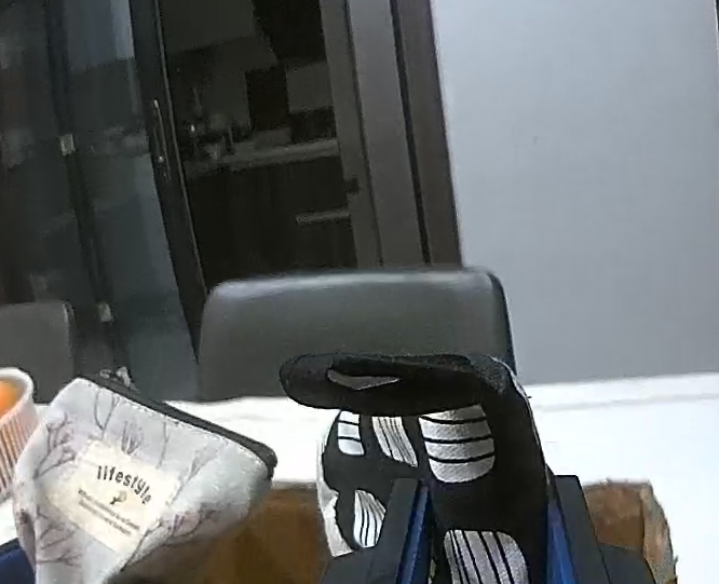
- viewer distance to the surface at <415, 118> (feet): 4.5
- the surface at <583, 209> / the surface at <550, 12> distance (feet): 1.4
- depth to the surface at <292, 98> (feet): 11.8
- the surface at <583, 209> compared to the surface at <710, 558>, nearer: surface at <710, 558>
